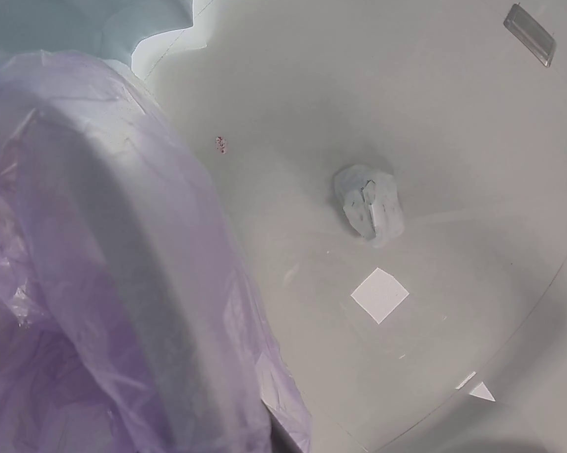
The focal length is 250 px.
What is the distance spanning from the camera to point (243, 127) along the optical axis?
409 millimetres

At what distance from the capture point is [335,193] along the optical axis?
39.1 cm

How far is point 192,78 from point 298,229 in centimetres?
33.6

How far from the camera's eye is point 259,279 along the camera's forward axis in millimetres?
396

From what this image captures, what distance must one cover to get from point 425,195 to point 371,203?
0.496 ft

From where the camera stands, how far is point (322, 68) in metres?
0.398

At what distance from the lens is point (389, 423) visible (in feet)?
1.191

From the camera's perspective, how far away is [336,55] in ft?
1.302

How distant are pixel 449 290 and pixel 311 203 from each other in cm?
25.4

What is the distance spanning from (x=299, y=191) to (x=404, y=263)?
0.624 feet

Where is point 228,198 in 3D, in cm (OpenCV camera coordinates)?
(-8.8, -4.7, 40.6)

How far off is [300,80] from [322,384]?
0.497 metres

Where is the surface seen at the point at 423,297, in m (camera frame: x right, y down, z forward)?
(0.220, 0.101, 0.371)

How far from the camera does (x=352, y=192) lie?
0.326 metres

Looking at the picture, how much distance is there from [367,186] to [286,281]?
0.184 m

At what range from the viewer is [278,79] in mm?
405

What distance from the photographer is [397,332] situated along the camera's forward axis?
0.372 meters

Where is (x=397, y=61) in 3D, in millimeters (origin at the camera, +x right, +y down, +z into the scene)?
(199, -273, 387)
